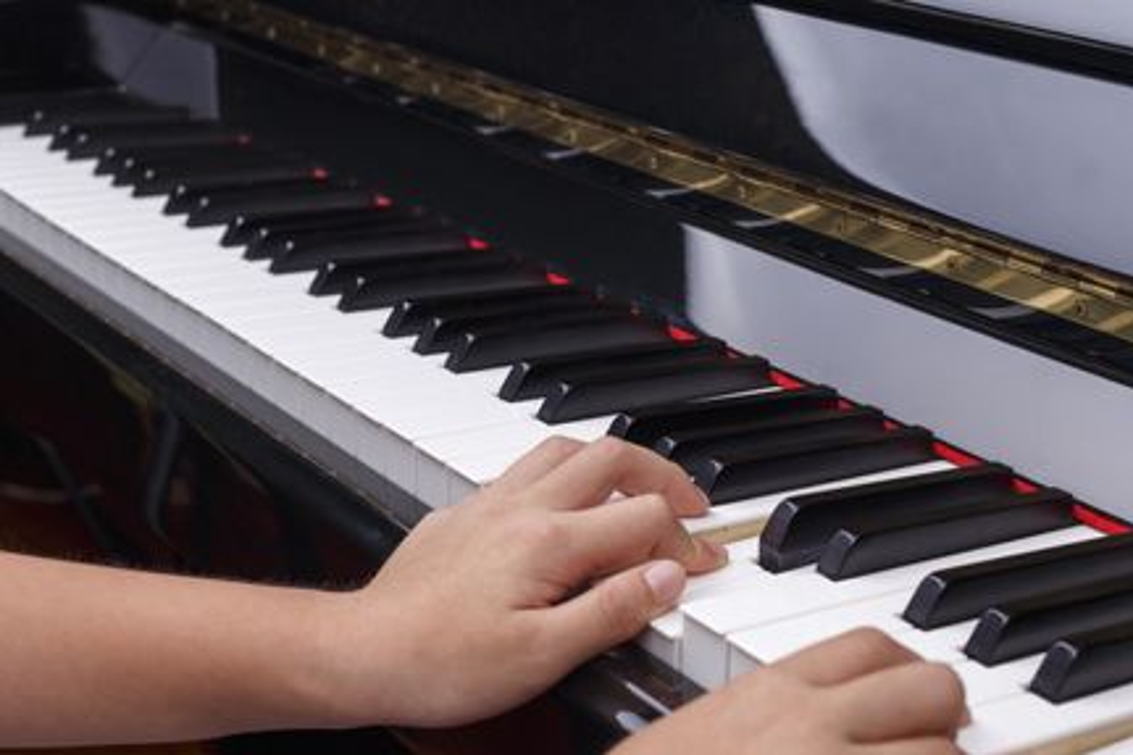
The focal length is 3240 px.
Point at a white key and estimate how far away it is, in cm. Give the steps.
Pixel: (818, 595)
Endpoints: (687, 637), (1097, 532)
Span in pixels = sqrt((1097 - 687)^2 + (637 - 532)^2) = 423 px
Actual span ≈ 13.4 cm
Depth = focal length * actual span / span in pixels = 3240 * 13.4 / 423 = 102.6 cm
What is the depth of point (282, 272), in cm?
140.7
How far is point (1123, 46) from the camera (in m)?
1.127
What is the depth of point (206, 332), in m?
1.321
